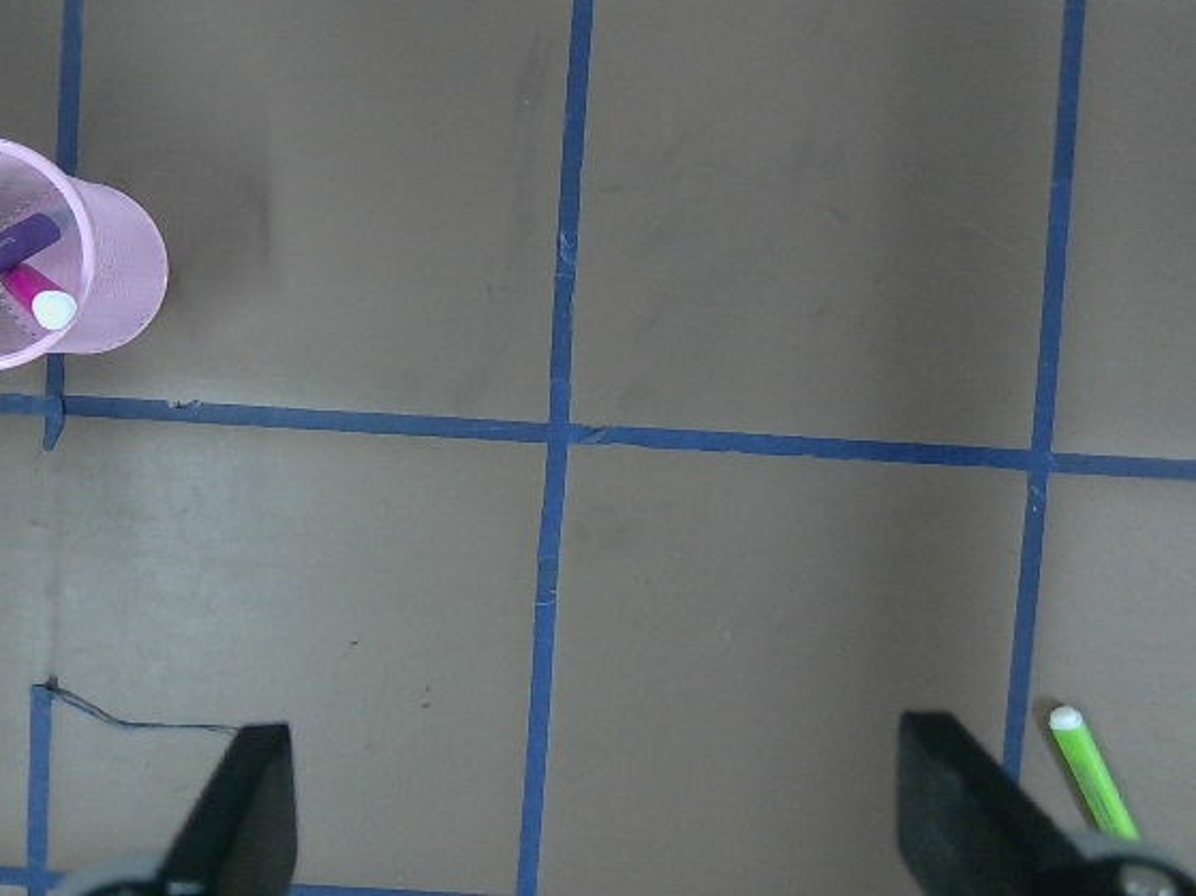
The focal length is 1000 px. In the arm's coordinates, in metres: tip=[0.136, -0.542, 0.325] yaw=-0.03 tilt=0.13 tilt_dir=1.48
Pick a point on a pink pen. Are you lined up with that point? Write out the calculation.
Pink pen: pixel (43, 298)
Where the gripper would land: (538, 509)
Error right in the picture ≈ -0.193 m
Error up in the picture ≈ 0.098 m
Picture right, in the arm's axes = (cos(yaw), sin(yaw)) = (cos(-0.03), sin(-0.03)) = (1.000, -0.030)
Picture up, in the arm's axes = (-sin(yaw), cos(yaw)) = (0.030, 1.000)
Move = error right × picture right + error up × picture up = -0.193 × (1.000, -0.030) + 0.098 × (0.030, 1.000) = (-0.190, 0.104) m
New position = tip + move = (0.136, -0.542) + (-0.190, 0.104) = (-0.054, -0.438) m
Length of the move = √((-0.190)² + 0.104²) = 0.217 m
Lined up (within 0.02 m)? 0.217 ≥ 0.02, so no
